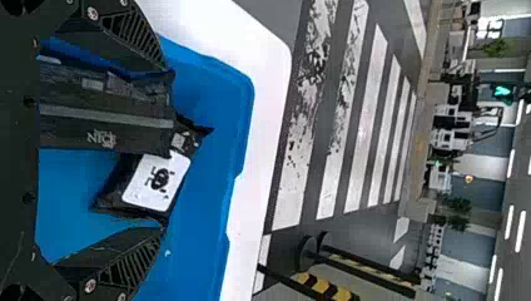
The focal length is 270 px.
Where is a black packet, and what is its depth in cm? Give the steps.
Pixel: (139, 193)
Opposite edges: (122, 156), (181, 184)
Apparent span = sqrt((181 - 122)^2 + (184 - 156)^2) = 65 px
Actual span: about 6.9 cm
Distance from the camera = focal length * actual span / apparent span = 270 * 6.9 / 65 = 28.7 cm
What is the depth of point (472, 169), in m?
8.925
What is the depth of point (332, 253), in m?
2.611
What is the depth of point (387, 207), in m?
4.954
